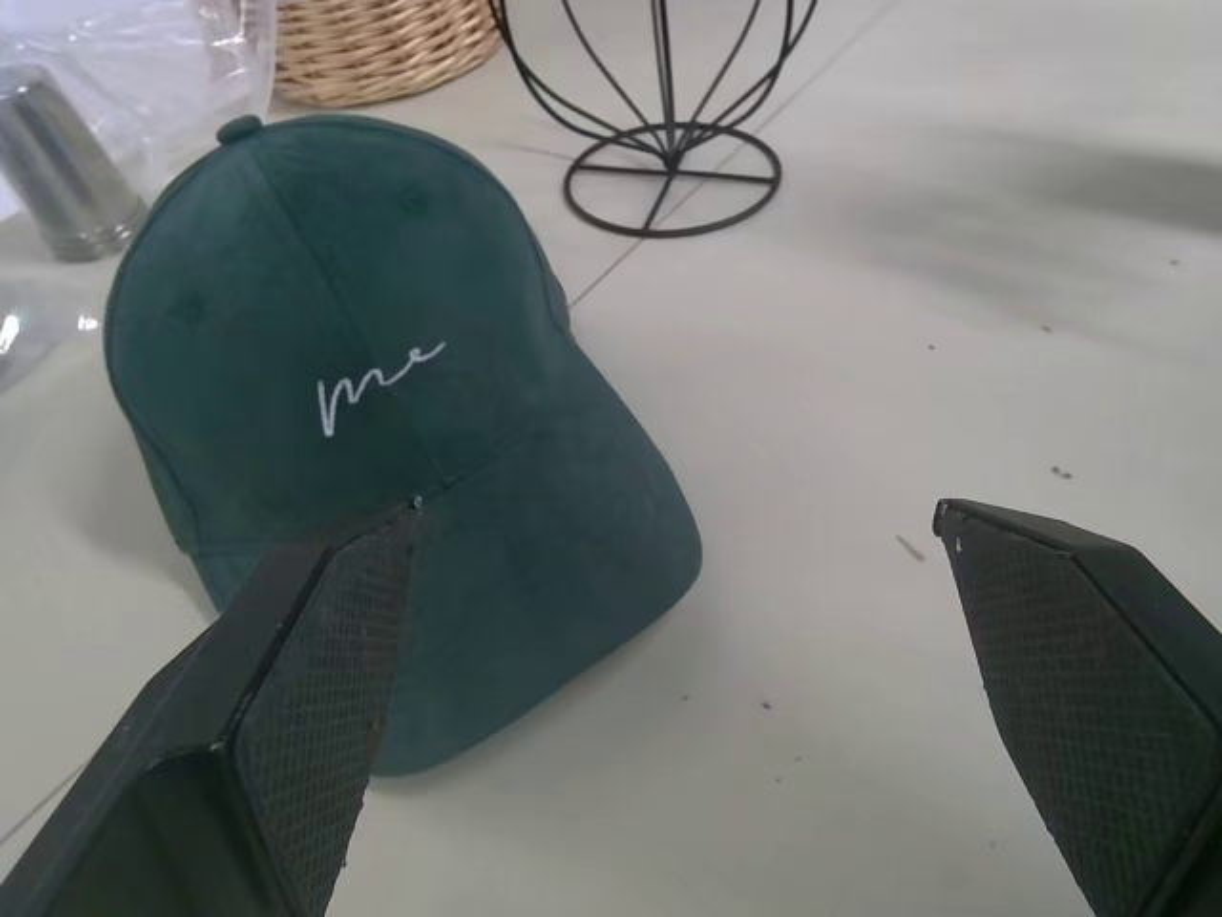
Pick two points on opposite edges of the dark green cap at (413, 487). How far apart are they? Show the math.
Real size ≈ 17.0 cm
Endpoints: (218, 151), (537, 701)
Size in the image = √((537 - 218)² + (701 - 151)²) = 636 px
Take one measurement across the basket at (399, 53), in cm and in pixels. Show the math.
Real size ≈ 14.3 cm
Endpoints: (277, 53), (491, 53)
Size in the image = 491 - 277 = 214 px
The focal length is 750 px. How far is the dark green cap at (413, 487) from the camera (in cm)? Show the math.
Distance from the camera = focal length × real size / size in the image = 750 × 17.0 / 636 = 20.0 cm
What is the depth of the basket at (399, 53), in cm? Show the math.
Distance from the camera = focal length × real size / size in the image = 750 × 14.3 / 214 = 50.1 cm
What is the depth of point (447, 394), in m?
0.195
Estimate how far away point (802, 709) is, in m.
0.191
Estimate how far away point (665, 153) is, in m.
0.407
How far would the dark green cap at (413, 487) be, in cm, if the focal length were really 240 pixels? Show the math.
Distance from the camera = focal length × real size / size in the image = 240 × 17.0 / 636 = 6.4 cm
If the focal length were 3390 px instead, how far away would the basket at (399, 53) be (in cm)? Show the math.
Distance from the camera = focal length × real size / size in the image = 3390 × 14.3 / 214 = 226.5 cm
